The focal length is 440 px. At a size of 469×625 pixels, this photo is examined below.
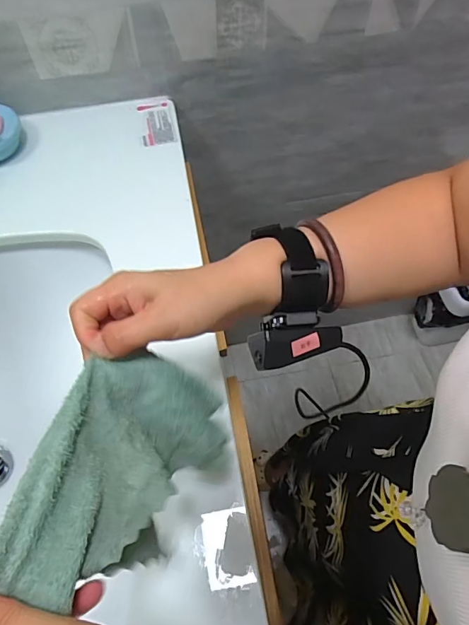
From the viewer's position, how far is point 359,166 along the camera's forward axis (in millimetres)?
874

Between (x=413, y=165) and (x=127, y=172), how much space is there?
0.57 m

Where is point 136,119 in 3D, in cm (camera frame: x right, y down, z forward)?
(-14.0, -26.9, 64.2)

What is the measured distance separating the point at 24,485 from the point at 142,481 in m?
0.07

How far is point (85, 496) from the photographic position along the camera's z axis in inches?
9.16

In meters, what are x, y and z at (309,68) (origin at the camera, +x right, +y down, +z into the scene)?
(0.108, -0.351, 0.673)

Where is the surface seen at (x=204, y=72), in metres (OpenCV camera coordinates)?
(-0.043, -0.333, 0.645)

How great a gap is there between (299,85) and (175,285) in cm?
53.6

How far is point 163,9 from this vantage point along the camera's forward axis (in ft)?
1.86

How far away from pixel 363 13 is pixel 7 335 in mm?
651

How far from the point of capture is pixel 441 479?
0.696 ft

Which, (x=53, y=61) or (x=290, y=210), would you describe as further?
(x=290, y=210)

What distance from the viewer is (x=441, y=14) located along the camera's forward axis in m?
0.64

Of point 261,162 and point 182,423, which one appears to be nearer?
point 182,423

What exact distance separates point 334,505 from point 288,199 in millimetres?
596

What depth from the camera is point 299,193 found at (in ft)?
2.93

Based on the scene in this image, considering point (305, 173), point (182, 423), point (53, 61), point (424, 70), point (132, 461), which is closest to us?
point (132, 461)

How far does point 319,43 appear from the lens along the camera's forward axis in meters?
0.65

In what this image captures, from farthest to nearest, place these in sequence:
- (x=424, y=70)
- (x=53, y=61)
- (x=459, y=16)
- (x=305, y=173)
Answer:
(x=305, y=173), (x=424, y=70), (x=459, y=16), (x=53, y=61)

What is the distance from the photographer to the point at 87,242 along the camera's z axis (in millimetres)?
561

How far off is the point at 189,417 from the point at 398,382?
1.27m

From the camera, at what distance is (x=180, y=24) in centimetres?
58.7

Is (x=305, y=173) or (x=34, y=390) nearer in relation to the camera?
(x=34, y=390)
